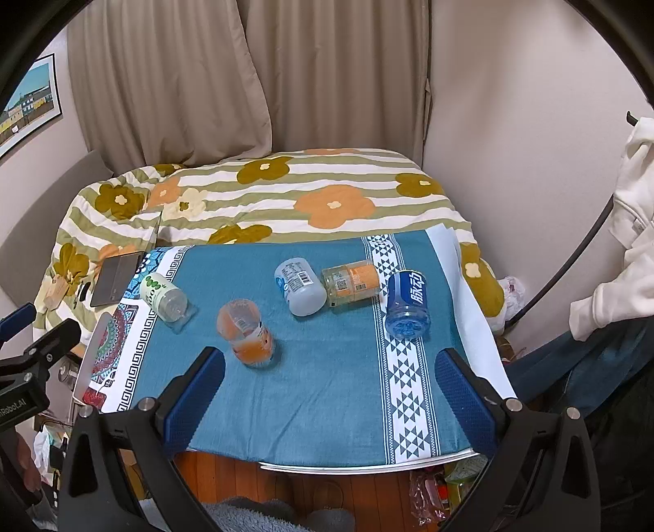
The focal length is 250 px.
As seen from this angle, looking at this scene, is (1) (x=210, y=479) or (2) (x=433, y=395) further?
(1) (x=210, y=479)

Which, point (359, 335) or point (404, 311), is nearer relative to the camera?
point (404, 311)

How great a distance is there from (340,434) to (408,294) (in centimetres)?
20.7

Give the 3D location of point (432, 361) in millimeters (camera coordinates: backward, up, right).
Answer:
(-327, -119, 151)

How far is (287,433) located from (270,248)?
34.7 cm

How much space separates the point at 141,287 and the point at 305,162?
96.4 cm

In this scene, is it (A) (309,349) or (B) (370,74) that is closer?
(A) (309,349)

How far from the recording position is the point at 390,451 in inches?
9.85

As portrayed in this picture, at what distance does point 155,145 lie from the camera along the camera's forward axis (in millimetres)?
1145

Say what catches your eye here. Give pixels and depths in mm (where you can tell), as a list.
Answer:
- orange cup (245, 332): 273 mm
- teal cloth (327, 389): 312 mm
- green-and-white cup (164, 297): 344 mm
- clear orange-labelled cup (352, 282)
- blue cup (407, 303): 325 mm
- flowered striped blanket (286, 192): 963 mm

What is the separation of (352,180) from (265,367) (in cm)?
89.0

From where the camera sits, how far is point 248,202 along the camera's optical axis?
94.2 centimetres

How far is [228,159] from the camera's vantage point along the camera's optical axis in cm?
126.2

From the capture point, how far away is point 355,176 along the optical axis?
1031 millimetres

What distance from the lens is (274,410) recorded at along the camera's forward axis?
0.29 m

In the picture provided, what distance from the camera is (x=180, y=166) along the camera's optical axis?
1313 mm

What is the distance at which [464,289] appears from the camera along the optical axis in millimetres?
338

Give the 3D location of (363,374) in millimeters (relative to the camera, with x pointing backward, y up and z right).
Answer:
(-324, -129, 49)
